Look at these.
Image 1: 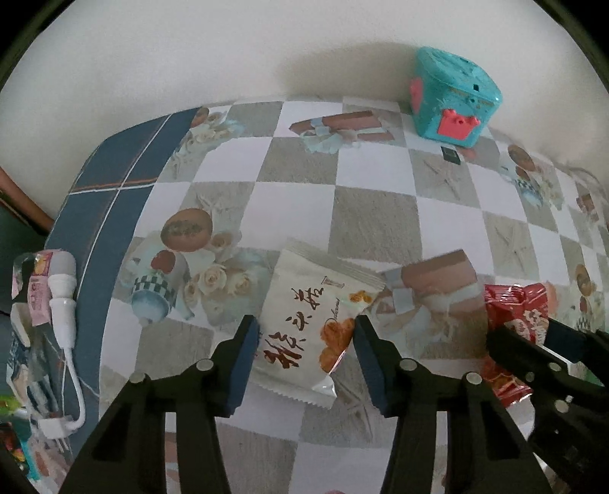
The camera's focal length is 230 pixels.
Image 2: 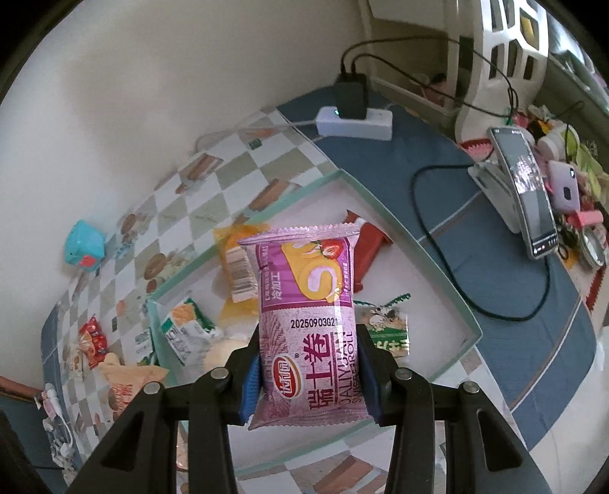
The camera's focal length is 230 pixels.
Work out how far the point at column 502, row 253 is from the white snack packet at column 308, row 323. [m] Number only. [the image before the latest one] 0.166
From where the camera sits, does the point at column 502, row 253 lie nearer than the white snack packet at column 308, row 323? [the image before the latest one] nope
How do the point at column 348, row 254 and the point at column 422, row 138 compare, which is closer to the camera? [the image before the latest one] point at column 348, row 254
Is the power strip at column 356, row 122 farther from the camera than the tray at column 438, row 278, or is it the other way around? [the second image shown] power strip
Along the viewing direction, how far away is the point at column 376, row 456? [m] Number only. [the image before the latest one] 0.102
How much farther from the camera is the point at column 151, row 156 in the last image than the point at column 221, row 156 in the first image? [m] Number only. 0.141
